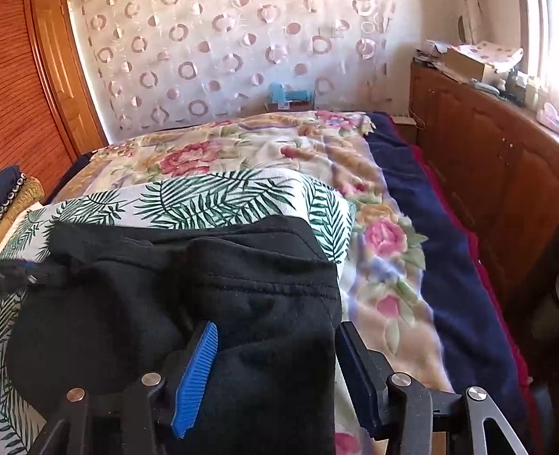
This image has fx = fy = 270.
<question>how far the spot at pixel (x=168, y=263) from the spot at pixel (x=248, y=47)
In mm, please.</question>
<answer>Roughly 1888 millimeters.</answer>
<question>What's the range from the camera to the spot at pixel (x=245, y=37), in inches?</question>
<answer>Roughly 59 inches.</answer>
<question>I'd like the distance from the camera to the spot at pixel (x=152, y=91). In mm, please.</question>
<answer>Roughly 1728 millimeters.</answer>
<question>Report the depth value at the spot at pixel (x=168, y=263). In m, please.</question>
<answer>Roughly 0.16 meters.</answer>
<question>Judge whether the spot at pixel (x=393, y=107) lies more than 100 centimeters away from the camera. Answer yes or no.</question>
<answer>Yes.</answer>
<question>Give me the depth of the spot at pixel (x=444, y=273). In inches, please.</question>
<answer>Roughly 19 inches.</answer>
